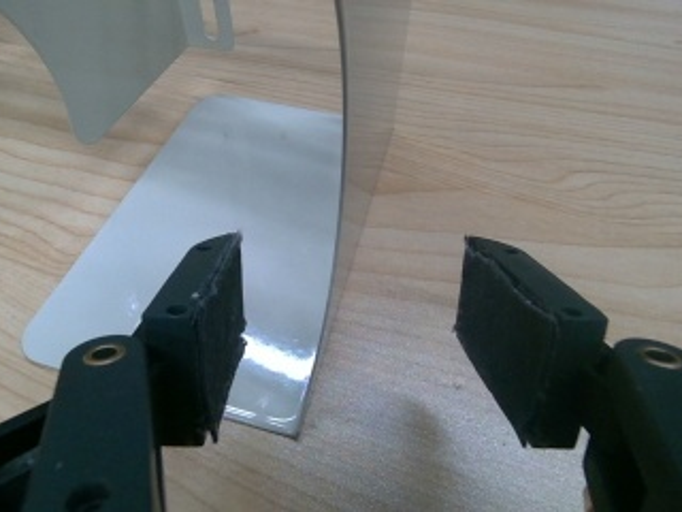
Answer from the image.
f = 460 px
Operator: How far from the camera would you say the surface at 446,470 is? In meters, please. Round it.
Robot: Approx. 0.11 m.
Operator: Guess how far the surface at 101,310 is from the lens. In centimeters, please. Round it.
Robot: Approx. 14 cm.
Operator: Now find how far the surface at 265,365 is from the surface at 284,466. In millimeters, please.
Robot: Approx. 27 mm.
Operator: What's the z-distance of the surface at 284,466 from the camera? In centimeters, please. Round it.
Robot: Approx. 11 cm.
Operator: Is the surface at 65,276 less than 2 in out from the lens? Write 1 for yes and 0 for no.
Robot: 0
